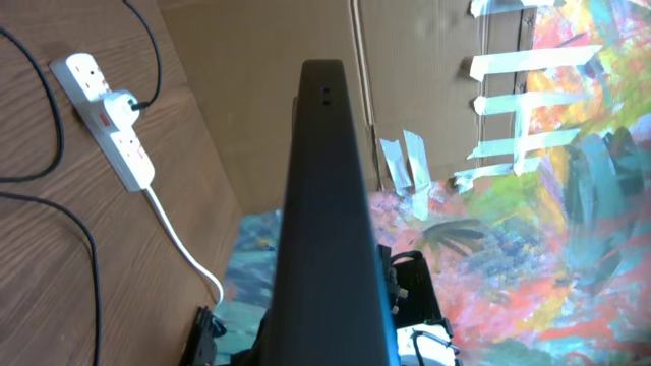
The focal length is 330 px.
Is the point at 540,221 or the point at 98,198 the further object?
the point at 540,221

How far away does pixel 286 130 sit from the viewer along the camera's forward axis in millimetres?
922

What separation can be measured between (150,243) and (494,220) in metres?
1.04

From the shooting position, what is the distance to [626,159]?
3.344 ft

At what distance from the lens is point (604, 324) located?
142.2 centimetres

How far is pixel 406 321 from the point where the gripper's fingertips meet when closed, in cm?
23.1

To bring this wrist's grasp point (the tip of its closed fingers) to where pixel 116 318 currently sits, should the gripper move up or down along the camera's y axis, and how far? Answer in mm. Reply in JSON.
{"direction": "down", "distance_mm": 152}

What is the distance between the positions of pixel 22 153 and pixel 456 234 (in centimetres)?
113.6

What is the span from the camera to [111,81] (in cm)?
53.7

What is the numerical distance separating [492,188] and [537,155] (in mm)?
160

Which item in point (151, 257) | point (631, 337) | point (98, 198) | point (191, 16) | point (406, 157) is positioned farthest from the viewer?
point (631, 337)

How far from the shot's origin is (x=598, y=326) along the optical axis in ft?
4.70

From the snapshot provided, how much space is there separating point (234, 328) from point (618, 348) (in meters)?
1.74

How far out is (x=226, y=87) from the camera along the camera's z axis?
2.806ft

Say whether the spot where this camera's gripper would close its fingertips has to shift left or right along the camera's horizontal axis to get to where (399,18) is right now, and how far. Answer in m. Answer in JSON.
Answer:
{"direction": "right", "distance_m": 0.175}

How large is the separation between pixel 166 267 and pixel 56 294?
8.63 inches

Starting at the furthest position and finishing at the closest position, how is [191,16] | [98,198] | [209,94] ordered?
[209,94] → [191,16] → [98,198]

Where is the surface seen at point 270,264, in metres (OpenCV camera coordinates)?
(-0.203, 0.293, 1.195)

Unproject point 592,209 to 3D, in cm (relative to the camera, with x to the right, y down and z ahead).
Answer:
(90.9, 9.0, 111.6)

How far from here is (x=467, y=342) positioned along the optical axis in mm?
1466

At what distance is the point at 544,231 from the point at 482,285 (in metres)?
0.31

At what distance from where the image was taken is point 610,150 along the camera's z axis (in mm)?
1002

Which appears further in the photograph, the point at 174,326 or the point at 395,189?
the point at 395,189

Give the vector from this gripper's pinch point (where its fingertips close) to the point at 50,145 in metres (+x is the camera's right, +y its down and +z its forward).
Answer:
(-0.335, -0.080, 0.303)

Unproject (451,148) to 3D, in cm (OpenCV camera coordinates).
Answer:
(36.7, -10.2, 97.1)

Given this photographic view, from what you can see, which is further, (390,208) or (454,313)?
(454,313)

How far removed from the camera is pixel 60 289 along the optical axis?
1.234 ft
